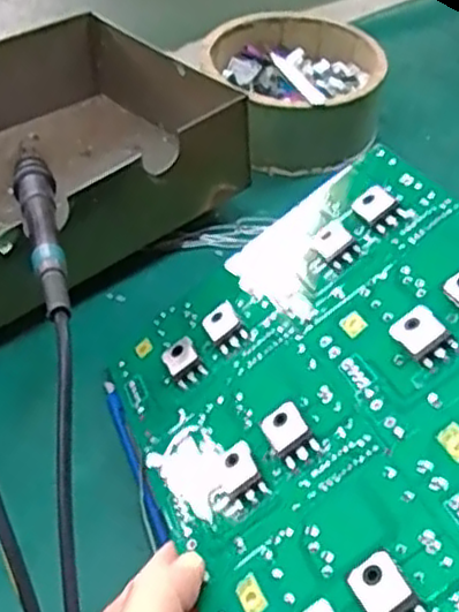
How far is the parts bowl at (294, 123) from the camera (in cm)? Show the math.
Opposite edges: (201, 67), (388, 67)
True size ≈ 12.7 cm
Apparent size = 388 - 201 = 187 px
Focal length ≈ 780 px
Depth = focal length · true size / apparent size = 780 · 12.7 / 187 = 53.0 cm
